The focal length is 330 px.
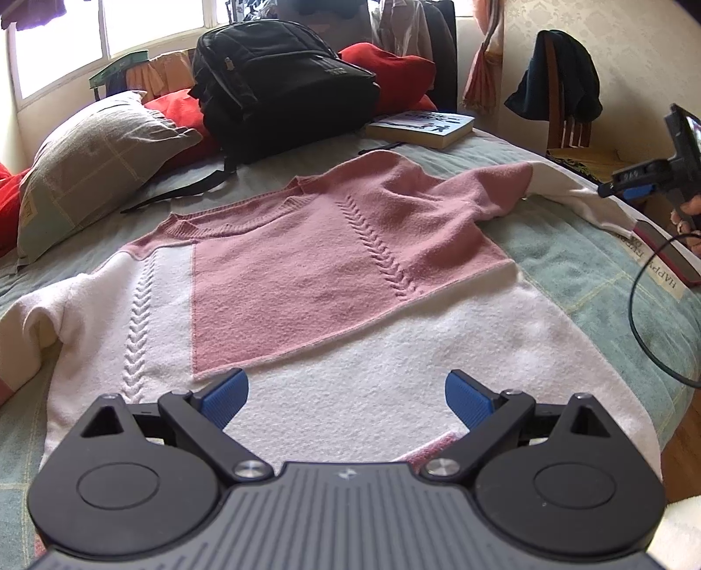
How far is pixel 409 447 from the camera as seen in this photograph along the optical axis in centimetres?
16.5

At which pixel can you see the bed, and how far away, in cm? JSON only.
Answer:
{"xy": [583, 281], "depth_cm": 27.1}

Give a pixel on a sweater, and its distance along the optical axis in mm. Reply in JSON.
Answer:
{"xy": [333, 281], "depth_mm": 271}

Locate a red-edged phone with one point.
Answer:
(666, 250)

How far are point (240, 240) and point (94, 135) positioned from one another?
50.2 centimetres

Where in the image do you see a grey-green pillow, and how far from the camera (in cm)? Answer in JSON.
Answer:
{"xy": [92, 171], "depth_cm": 44.1}

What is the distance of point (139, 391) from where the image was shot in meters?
0.194

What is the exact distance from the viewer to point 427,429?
0.172 m

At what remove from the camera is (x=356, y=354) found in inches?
8.53

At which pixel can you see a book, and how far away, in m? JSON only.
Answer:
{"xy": [423, 127], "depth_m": 0.631}

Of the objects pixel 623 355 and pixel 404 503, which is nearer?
pixel 404 503

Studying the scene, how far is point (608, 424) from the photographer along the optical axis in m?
0.065

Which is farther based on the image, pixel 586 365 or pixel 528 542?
pixel 586 365

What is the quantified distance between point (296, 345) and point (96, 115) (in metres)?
0.770

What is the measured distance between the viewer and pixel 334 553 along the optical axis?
0.039 m

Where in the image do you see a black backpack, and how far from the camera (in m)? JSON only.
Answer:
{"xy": [281, 83], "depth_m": 0.475}

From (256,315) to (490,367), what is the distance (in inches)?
6.90

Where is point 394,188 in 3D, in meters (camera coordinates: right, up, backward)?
(0.053, 0.122, -0.357)

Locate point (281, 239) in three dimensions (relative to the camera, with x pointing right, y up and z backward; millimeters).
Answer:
(-67, 57, -325)

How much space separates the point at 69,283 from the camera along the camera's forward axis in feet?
0.735

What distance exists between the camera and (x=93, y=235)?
1.405 feet

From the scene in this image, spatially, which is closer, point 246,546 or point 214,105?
point 246,546

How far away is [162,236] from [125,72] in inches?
63.22
